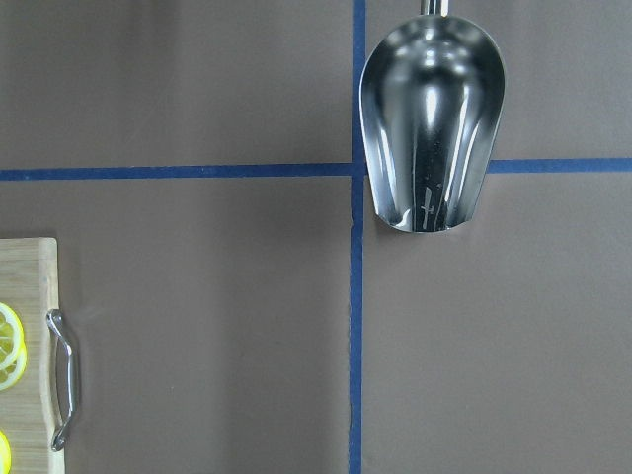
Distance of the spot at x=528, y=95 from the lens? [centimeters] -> ~33.9 centimeters.
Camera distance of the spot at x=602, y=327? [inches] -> ~13.1 inches.
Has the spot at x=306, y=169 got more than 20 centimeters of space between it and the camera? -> Yes.
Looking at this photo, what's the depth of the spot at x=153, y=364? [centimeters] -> ~38.5 centimeters.
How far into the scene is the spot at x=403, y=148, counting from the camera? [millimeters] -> ~325 millimeters.
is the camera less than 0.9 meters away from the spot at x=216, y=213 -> Yes.
